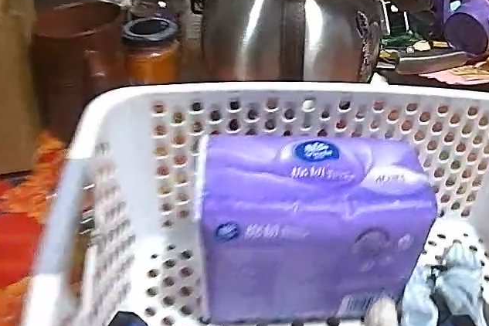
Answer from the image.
Suppose the image is rotated so its right edge becomes the top edge. Would the brown mug be above or below the steel kettle?
(A) below
(B) above
A
Suppose a cable pulls the brown mug and the purple tissue pack toward the lens at the same speed. Does the purple tissue pack arrive first?
(A) no
(B) yes
B
If sunlight bounced off a mirror at the brown mug and landed on the purple tissue pack, which way in the frame would the reflected light travel, right or left?
(A) left
(B) right
B
